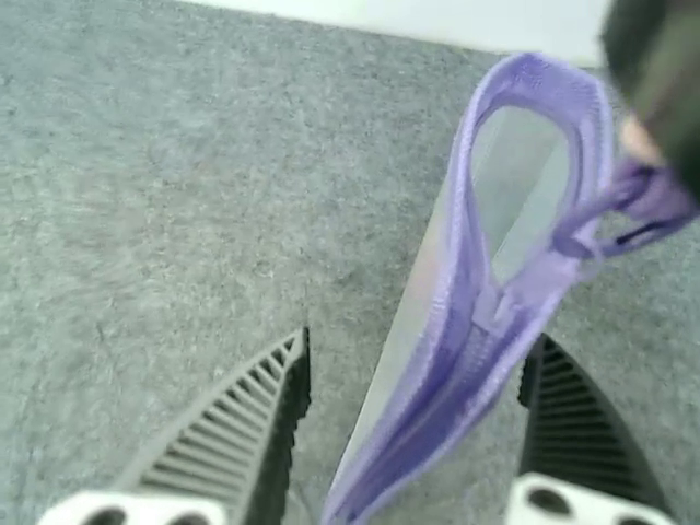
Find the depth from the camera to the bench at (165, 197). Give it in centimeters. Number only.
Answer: 33.0
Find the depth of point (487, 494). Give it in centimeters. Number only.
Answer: 30.1
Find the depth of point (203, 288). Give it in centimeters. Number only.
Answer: 31.3
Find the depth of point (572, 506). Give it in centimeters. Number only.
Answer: 7.1
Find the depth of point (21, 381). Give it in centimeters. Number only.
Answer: 27.3
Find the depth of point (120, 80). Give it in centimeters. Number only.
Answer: 35.5
